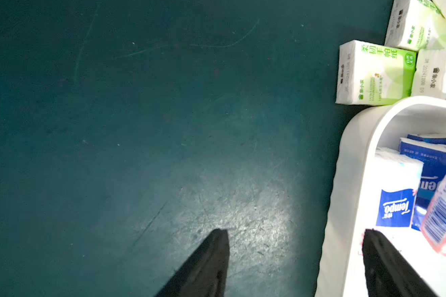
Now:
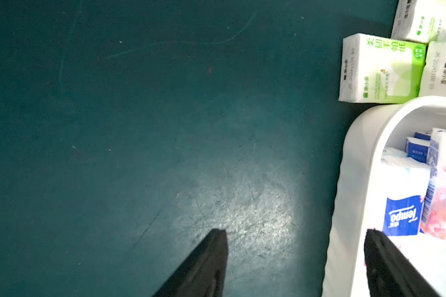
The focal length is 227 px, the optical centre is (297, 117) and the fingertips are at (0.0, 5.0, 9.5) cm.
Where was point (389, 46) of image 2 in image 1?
[382, 52]
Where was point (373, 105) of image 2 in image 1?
[368, 107]
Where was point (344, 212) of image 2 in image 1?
[339, 205]
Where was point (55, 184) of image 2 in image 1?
[65, 176]
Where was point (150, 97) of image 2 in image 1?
[159, 95]
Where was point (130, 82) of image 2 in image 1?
[141, 81]
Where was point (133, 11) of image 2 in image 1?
[146, 15]
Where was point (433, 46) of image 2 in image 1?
[423, 53]
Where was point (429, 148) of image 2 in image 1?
[420, 147]
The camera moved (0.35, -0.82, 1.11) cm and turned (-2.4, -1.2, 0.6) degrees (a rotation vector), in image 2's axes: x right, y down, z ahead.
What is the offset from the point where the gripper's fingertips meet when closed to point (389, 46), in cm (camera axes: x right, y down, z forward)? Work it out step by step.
In image 1: (382, 52)
Lens distortion: small
Corrected for the turn = (382, 52) rotated by (2.4, 1.2, -0.6) degrees = (388, 40)
Shift in y = 40 - 46 = -6 px, too small to triangulate
Depth by eye: about 18.9 cm
Right of the camera: about 7.7 cm
Down from the camera: about -5.5 cm
Offset = (right, down, depth) - fingertips = (7.7, -5.5, 18.9) - (0.0, 5.0, 9.5) = (7.7, -10.5, 9.4) cm
Between the fingers? no
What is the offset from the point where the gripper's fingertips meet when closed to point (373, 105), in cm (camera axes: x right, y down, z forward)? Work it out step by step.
In image 1: (368, 107)
Lens distortion: small
Corrected for the turn = (368, 107) rotated by (2.4, 1.2, -0.6) degrees = (373, 97)
Shift in y = 97 - 105 = -8 px, too small to triangulate
Depth by eye: about 21.8 cm
Right of the camera: about 7.3 cm
Down from the camera: about -1.0 cm
Offset = (right, down, depth) - fingertips = (7.3, -1.0, 21.8) - (0.0, 5.0, 9.5) = (7.3, -6.0, 12.3) cm
Between the fingers? no
